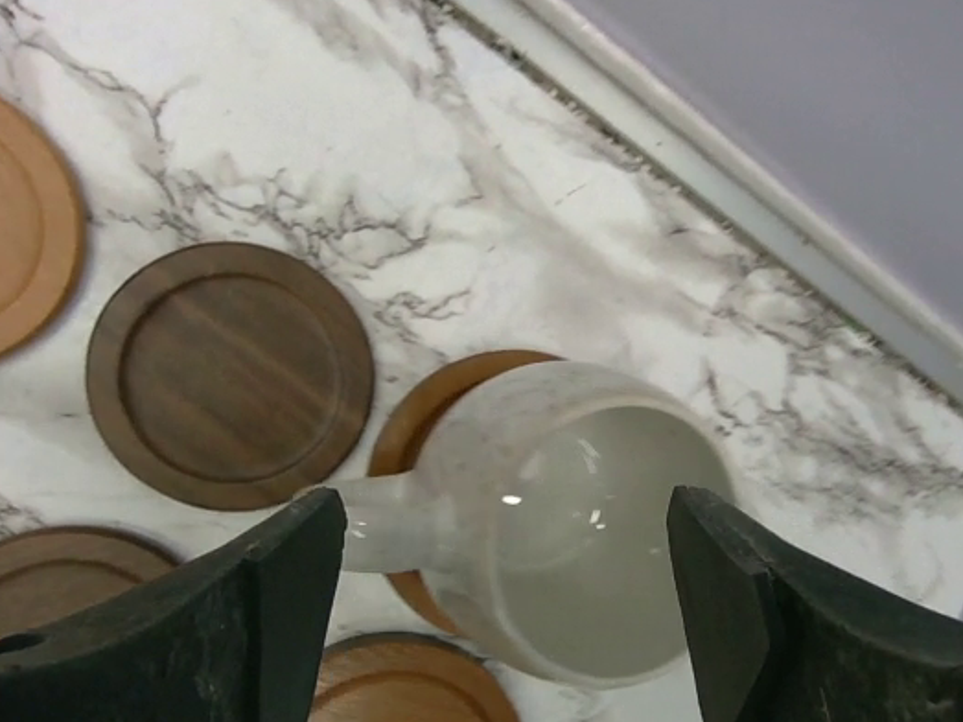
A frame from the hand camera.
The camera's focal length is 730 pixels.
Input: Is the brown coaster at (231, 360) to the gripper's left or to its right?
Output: left
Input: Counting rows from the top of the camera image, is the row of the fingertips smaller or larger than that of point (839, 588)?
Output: The row number is smaller for the fingertips.
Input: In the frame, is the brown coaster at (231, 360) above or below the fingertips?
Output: The brown coaster at (231, 360) appears above the fingertips in the frame.
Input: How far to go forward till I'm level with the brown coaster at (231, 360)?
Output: About 8.7 centimeters along the axis.
